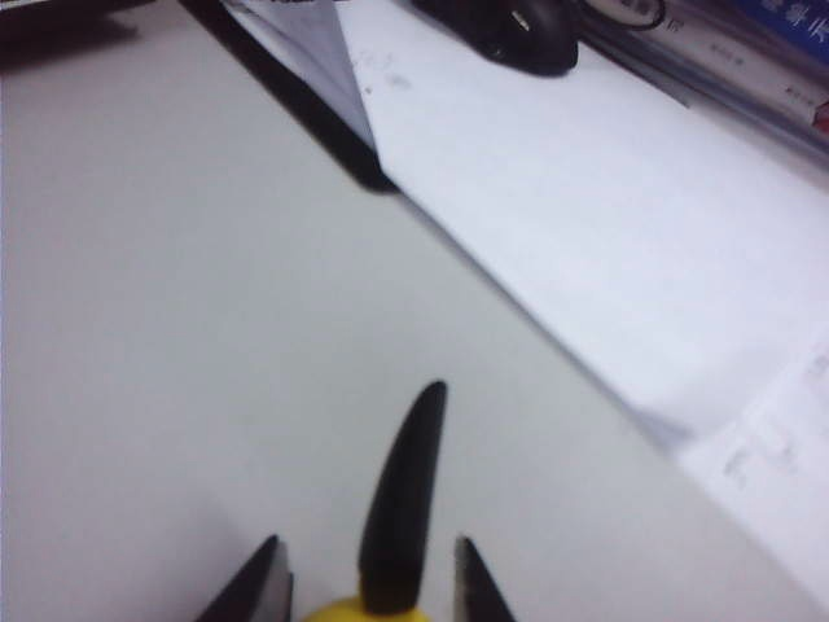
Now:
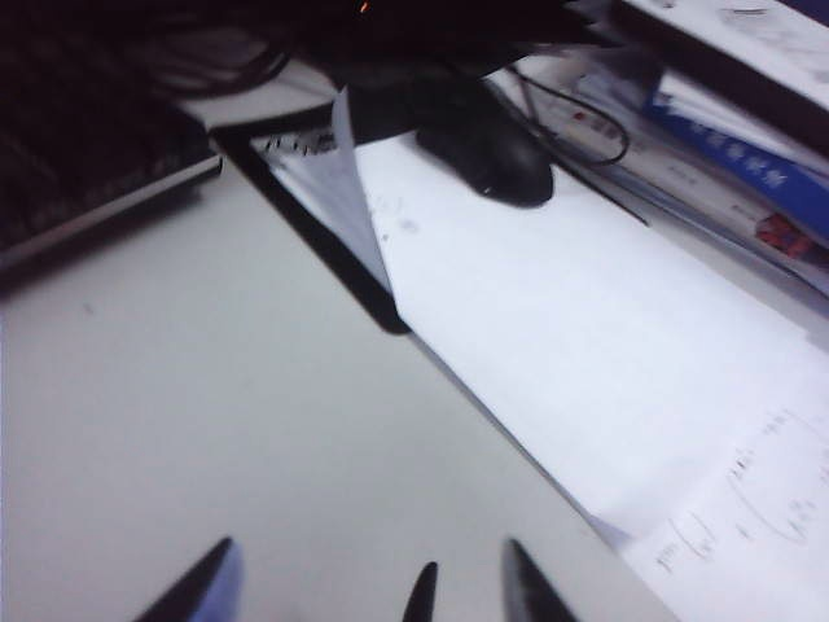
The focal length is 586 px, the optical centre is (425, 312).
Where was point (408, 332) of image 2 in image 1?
[396, 192]
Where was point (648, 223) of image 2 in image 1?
[687, 105]
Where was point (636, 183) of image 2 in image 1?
[673, 62]
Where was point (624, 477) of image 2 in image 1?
[676, 368]
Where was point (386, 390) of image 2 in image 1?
[365, 254]
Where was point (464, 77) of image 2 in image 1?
out of view
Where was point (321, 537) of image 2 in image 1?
[266, 421]
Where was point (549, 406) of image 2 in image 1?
[577, 283]
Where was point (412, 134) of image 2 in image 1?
out of view
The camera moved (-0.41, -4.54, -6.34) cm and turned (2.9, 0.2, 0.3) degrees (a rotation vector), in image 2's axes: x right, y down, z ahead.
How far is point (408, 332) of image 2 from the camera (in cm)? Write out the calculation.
In image 1: (396, 192)
Lens distortion: small
Without the rotation = (396, 192) rotated by (-2.9, -0.2, -0.3) degrees = (394, 223)
Shift in y = 223 - 332 = -109 px
Pixels from centre = 223 - 312 = -89 px
Depth = (focal length * move down - pixels from centre * move ahead) / shift = (586 * (-4.54) - (-89) * (-6.34)) / (-109) = (-2660.44 - 564.26) / (-109) = -3224.7 / (-109) = 29.6 cm
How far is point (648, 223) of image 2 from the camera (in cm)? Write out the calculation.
In image 1: (687, 105)
Lens distortion: small
Without the rotation = (687, 105) rotated by (-2.9, -0.2, -0.3) degrees = (679, 137)
Shift in y = 137 - 223 = -86 px
Pixels from centre = 137 - 312 = -175 px
Depth = (focal length * move down - pixels from centre * move ahead) / shift = (586 * (-4.54) - (-175) * (-6.34)) / (-86) = (-2660.44 - 1109.5) / (-86) = -3769.94 / (-86) = 43.8 cm
